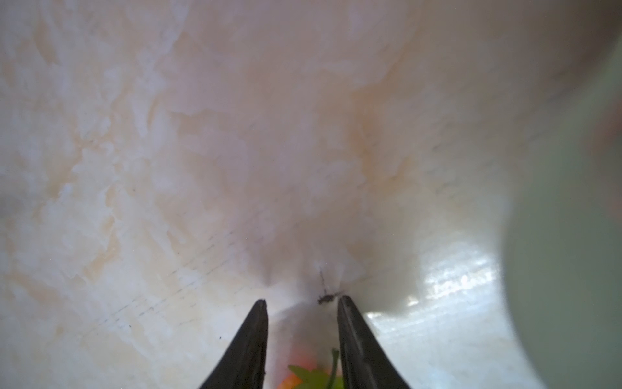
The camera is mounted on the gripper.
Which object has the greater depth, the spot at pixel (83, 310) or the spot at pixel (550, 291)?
spot at pixel (83, 310)
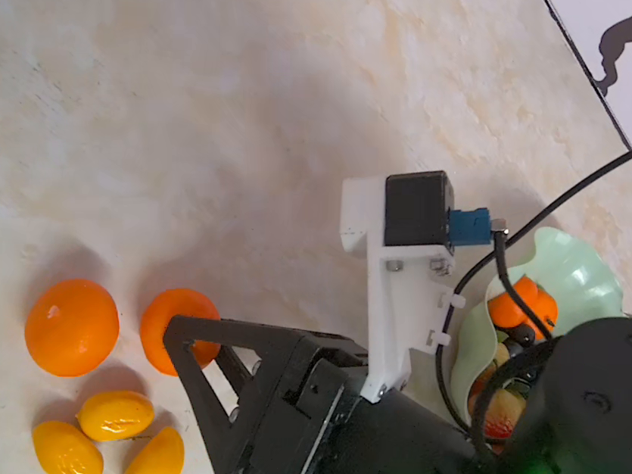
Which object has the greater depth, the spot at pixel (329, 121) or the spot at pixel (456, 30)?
spot at pixel (456, 30)
